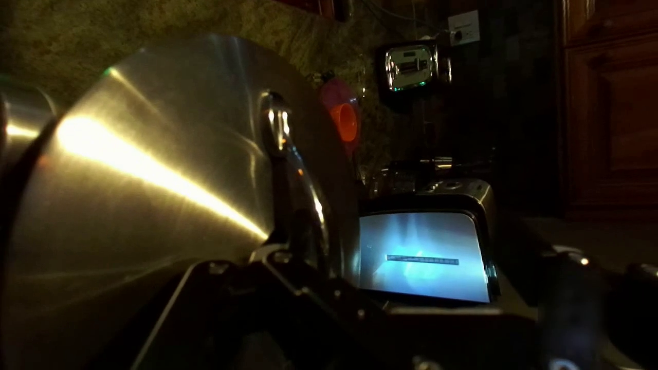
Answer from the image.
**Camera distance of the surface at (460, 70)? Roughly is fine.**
149 centimeters

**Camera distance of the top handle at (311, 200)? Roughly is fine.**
15 centimeters

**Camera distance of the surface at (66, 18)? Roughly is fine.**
39 centimeters

